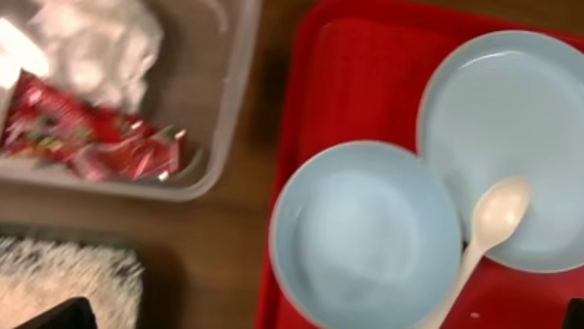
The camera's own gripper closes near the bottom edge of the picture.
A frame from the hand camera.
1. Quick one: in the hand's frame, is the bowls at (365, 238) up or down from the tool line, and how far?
Down by 12.7 cm.
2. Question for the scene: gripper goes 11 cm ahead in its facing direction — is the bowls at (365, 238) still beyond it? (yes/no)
Yes.
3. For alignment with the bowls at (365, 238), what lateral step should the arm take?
Right by 2.3 cm.
